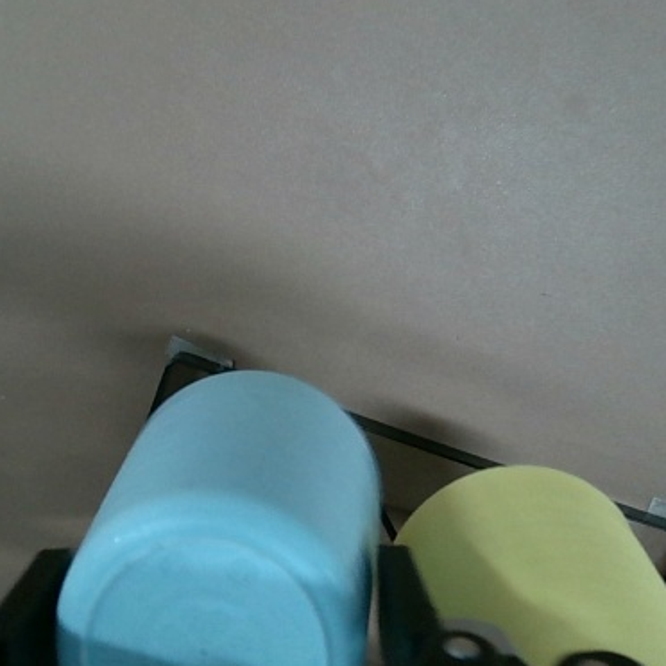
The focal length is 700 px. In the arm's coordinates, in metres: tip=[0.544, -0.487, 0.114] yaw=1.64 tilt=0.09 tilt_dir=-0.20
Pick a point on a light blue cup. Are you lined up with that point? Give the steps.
Light blue cup: pixel (219, 586)
Spot straight below the gripper: (227, 574)
Gap right in the image ≈ 0.002 m
Gap up in the image ≈ 0.020 m
Image right, in the arm's axes = (cos(yaw), sin(yaw)) = (cos(1.64), sin(1.64)) = (-0.069, 0.998)
Image up, in the arm's axes = (-sin(yaw), cos(yaw)) = (-0.998, -0.069)
Move = gap right × image right + gap up × image up = 0.002 × (-0.069, 0.998) + 0.020 × (-0.998, -0.069) = (-0.020, 0.001) m
Target = tip + move = (0.544, -0.487) + (-0.020, 0.001) = (0.524, -0.486) m
Distance to move = √((-0.020)² + 0.001²) = 0.02002 m
Lined up (within 0.02 m)? 0.02002 ≥ 0.02, so no
